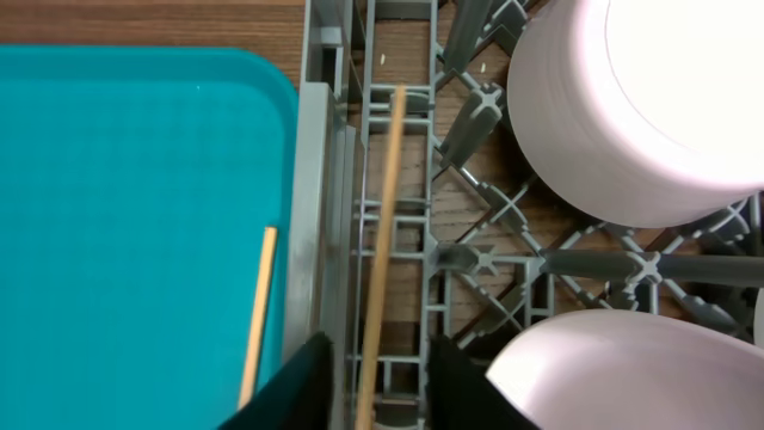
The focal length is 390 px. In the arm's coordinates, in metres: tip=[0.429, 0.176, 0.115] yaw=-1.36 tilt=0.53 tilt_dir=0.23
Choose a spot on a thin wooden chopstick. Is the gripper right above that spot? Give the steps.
Thin wooden chopstick: at (375, 302)
Where the gripper would land: (381, 303)
Gap right in the image ≈ -0.003 m
Gap up in the image ≈ 0.000 m
Image right, in the arm's axes = (cos(yaw), sin(yaw)) = (cos(-1.36), sin(-1.36)) = (0.209, -0.978)
Image up, in the arm's axes = (-sin(yaw), cos(yaw)) = (0.978, 0.209)
Move = gap right × image right + gap up × image up = -0.003 × (0.209, -0.978) + 0.000 × (0.978, 0.209) = (-0.001, 0.003) m
New position = tip + move = (0.429, 0.176) + (-0.001, 0.003) = (0.428, 0.179) m
Length of the move = √((-0.001)² + 0.003²) = 0.003 m
Lined up (within 0.02 m)? 0.003 < 0.02, so yes
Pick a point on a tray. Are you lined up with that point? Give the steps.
Tray: at (147, 130)
Where the gripper would land: (381, 303)
Gap right in the image ≈ -0.139 m
Gap up in the image ≈ 0.096 m
Image right, in the arm's axes = (cos(yaw), sin(yaw)) = (cos(-1.36), sin(-1.36)) = (0.209, -0.978)
Image up, in the arm's axes = (-sin(yaw), cos(yaw)) = (0.978, 0.209)
Move = gap right × image right + gap up × image up = -0.139 × (0.209, -0.978) + 0.096 × (0.978, 0.209) = (0.065, 0.156) m
New position = tip + move = (0.429, 0.176) + (0.065, 0.156) = (0.494, 0.332) m
Length of the move = √(0.065² + 0.156²) = 0.169 m
Lined up (within 0.02 m)? 0.169 ≥ 0.02, so no
